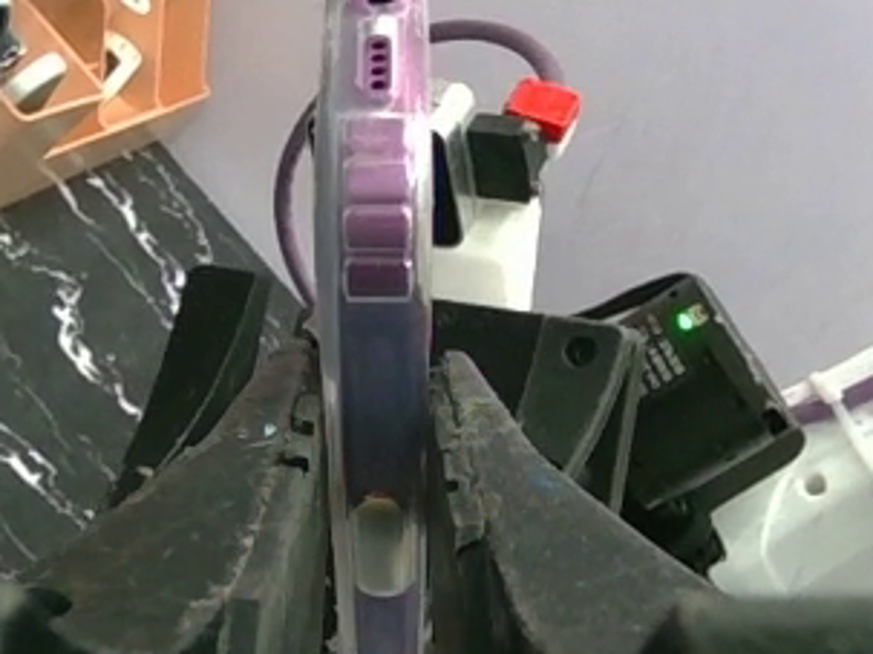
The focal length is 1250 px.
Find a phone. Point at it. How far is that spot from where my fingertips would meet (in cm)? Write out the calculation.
Where the fingertips would meet: at (375, 374), depth ≈ 14.9 cm
Phone: at (378, 90), depth ≈ 12.3 cm
Ahead = object depth − fingertip depth = 12.3 − 14.9 = -2.6 cm
Right of the fingertips ≈ 0.1 cm
Down from the fingertips ≈ -3.1 cm
Straight-line distance = √(ahead² + right² + down²) = √((-2.6)² + 0.1² + (-3.1)²) = 4.0 cm
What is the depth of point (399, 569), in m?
0.130
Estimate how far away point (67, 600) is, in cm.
7.4
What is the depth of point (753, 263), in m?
0.794
